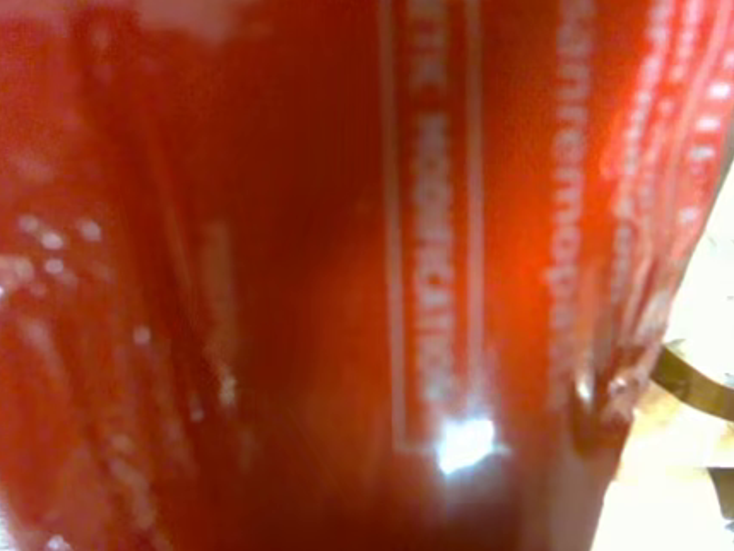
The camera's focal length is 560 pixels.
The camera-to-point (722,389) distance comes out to 89 mm.
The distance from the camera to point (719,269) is 83 mm.
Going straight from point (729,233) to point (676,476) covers 44 mm.
